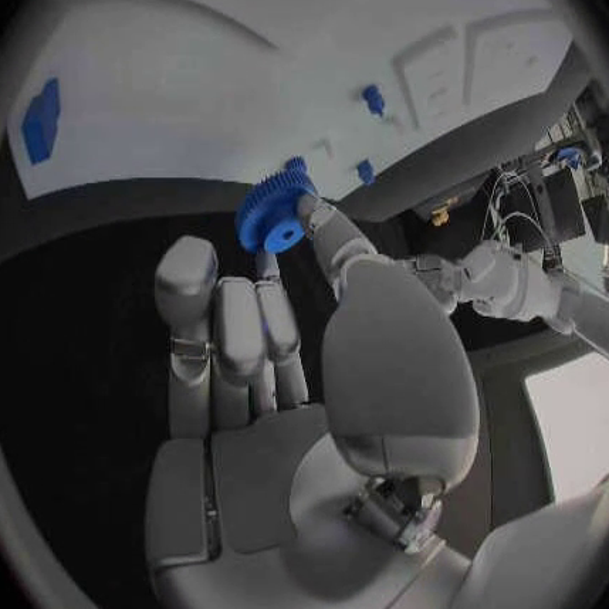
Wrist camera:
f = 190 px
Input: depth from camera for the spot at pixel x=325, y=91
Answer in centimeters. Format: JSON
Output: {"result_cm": 10.5}
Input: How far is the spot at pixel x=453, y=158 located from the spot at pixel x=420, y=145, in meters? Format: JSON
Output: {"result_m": 0.165}
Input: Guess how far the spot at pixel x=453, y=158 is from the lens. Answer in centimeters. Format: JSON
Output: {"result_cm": 27.3}
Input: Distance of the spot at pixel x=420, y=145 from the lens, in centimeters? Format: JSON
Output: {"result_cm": 20.4}
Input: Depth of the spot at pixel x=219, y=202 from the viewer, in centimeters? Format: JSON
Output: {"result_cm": 20.4}
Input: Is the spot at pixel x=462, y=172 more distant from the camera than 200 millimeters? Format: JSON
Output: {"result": true}
